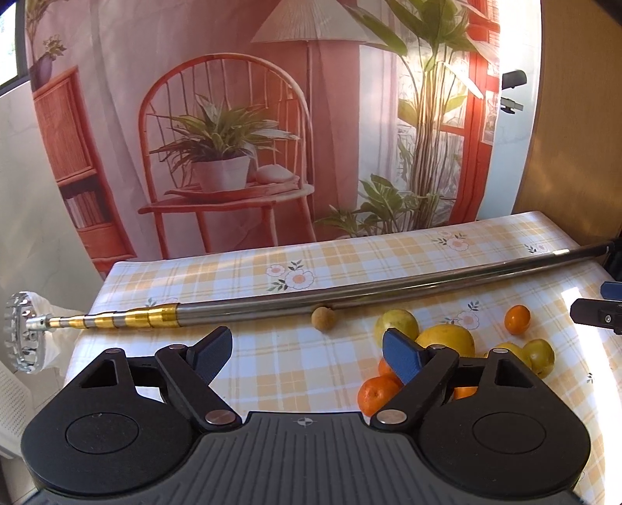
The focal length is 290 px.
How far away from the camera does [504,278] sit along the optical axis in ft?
1.143

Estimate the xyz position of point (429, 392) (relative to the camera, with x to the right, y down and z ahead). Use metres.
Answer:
(0.034, 0.036, 0.069)

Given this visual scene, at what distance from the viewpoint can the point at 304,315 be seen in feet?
1.118

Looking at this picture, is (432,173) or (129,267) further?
(432,173)

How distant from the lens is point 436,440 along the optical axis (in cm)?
4.9

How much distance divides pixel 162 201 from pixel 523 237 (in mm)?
829

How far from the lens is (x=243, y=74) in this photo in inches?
20.07

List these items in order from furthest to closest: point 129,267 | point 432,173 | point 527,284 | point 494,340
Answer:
1. point 432,173
2. point 129,267
3. point 527,284
4. point 494,340

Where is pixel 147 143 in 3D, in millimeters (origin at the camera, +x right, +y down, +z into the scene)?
(-375, -283, 577)

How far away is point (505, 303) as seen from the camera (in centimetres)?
32.7

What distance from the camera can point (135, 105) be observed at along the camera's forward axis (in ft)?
1.677

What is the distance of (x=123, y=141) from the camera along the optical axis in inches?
22.03

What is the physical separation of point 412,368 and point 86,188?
851 mm

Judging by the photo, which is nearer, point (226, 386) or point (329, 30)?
point (226, 386)

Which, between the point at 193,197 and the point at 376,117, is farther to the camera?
the point at 193,197

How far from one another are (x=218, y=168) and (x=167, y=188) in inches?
5.83

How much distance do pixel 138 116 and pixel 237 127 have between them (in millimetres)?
246

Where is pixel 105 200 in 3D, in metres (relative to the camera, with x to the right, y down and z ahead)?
(-0.545, -0.169, 0.643)

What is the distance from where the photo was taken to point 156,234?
0.739 metres

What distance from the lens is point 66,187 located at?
0.594 m

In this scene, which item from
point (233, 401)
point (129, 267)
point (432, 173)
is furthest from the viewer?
point (432, 173)

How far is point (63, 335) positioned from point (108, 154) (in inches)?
18.56

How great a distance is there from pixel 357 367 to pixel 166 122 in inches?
24.64
